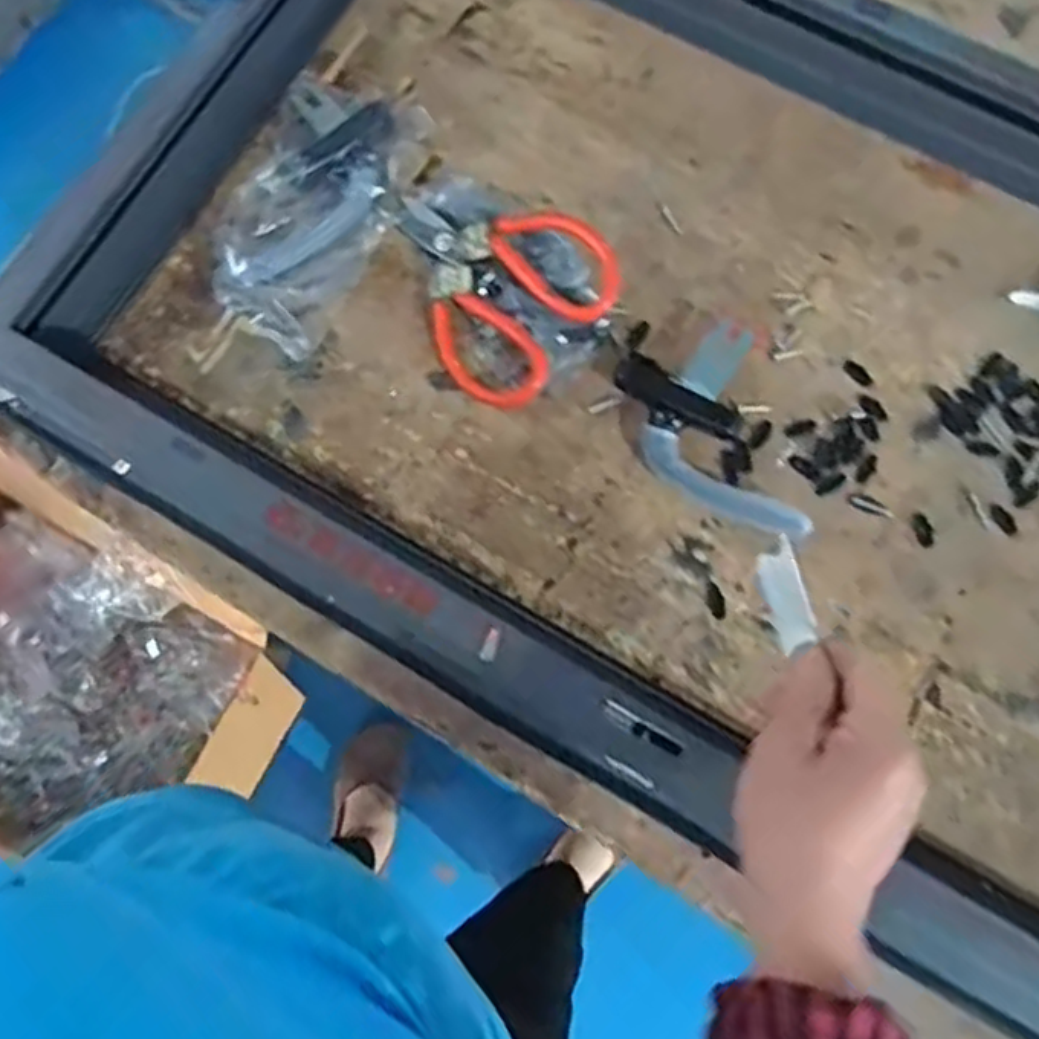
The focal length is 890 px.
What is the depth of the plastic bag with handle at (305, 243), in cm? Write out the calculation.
Opposite edges: (384, 98), (250, 334)
True size ≈ 19.4 cm
Size in the image = √((384 − 250)² + (334 − 98)²) = 271 px
Distance from the camera = focal length × true size ÷ size in the image = 890 × 19.4 ÷ 271 = 63.7 cm
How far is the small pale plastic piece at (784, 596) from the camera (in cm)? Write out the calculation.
Opposite edges: (770, 550), (803, 652)
True size ≈ 5.3 cm
Size in the image = √((803 − 770)² + (652 − 550)²) = 107 px
Distance from the camera = focal length × true size ÷ size in the image = 890 × 5.3 ÷ 107 = 44.1 cm
